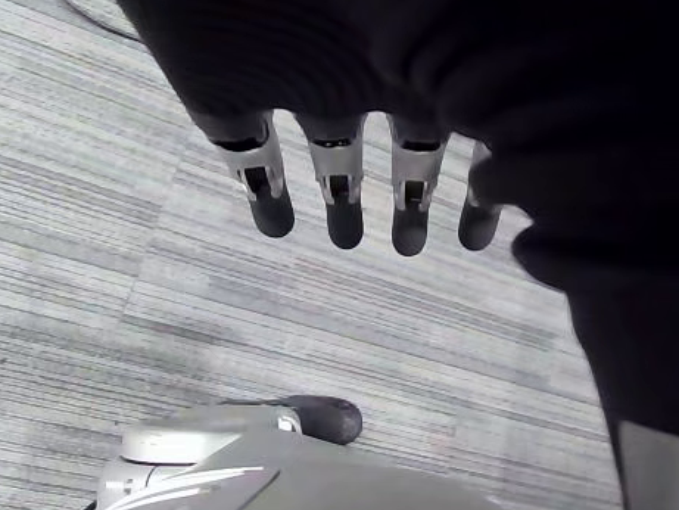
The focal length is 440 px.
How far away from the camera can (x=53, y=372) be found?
521 mm

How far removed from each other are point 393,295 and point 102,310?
1.173 ft

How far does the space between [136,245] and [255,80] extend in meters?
0.52

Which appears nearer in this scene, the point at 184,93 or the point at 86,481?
the point at 184,93

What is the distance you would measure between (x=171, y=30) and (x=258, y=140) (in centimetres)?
6.4

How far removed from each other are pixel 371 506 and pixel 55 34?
72.7 cm

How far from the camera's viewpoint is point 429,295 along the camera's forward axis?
627 mm

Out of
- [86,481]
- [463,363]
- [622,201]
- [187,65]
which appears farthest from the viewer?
[463,363]

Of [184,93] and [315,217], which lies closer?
[184,93]

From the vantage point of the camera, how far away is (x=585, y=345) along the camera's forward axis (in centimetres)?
6.8

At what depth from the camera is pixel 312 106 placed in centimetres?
11.4

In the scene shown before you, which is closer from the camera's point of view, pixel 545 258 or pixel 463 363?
pixel 545 258

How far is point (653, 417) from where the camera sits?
61 mm

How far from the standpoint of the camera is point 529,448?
1.930 feet

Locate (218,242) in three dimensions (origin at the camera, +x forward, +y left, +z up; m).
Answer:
(0.593, 0.149, 0.012)

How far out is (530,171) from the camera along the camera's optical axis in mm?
65

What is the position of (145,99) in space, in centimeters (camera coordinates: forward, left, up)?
(63.1, 24.6, 19.7)

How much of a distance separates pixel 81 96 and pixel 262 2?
63.5 centimetres

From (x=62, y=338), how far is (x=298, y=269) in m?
0.28

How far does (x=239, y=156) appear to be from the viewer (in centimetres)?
15.9

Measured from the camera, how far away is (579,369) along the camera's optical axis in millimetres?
650

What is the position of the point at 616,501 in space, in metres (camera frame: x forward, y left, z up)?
(0.597, -0.419, -0.373)

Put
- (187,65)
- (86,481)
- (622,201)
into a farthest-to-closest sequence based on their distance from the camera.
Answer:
(86,481) > (187,65) > (622,201)
